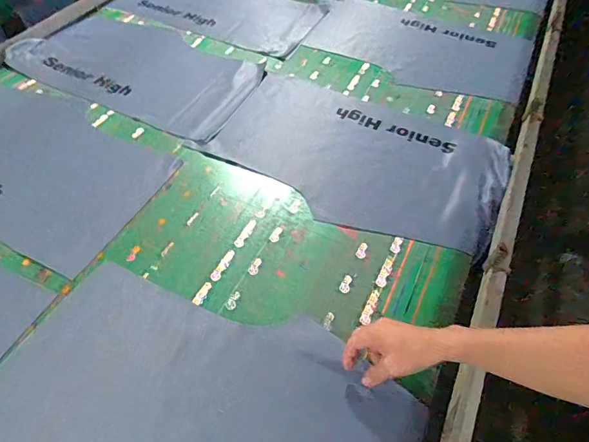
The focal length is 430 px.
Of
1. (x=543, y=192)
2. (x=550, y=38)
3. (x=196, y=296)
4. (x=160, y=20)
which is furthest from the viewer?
(x=160, y=20)

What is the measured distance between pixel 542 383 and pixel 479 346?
7.6cm

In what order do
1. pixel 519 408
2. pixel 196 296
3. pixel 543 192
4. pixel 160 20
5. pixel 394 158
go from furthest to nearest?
1. pixel 160 20
2. pixel 394 158
3. pixel 543 192
4. pixel 196 296
5. pixel 519 408

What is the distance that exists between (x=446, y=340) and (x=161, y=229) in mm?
521

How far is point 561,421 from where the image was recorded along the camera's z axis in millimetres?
553

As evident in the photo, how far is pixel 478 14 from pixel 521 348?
1206mm

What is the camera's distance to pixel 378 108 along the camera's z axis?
3.351 ft

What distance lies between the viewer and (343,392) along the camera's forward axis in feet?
2.017

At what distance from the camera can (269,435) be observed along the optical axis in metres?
0.589

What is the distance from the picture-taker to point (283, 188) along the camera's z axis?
862 mm

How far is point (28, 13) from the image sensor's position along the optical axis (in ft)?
5.595

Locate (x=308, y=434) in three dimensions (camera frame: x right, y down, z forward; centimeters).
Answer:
(2.0, 29.2, 59.0)

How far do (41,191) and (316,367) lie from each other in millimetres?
654

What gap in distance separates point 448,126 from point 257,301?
625 millimetres

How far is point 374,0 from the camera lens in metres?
1.455

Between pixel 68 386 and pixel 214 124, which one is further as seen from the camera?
pixel 214 124

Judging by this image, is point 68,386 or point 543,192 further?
point 543,192

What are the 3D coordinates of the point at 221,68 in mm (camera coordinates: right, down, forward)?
(-188, -392, 1108)

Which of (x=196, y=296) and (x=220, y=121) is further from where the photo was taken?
(x=220, y=121)

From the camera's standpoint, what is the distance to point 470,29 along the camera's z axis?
4.188 ft

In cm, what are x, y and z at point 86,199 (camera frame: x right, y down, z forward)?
(-43.0, -4.5, 89.1)

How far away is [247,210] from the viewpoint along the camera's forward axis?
0.822 meters

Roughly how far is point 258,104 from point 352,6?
23.48 inches
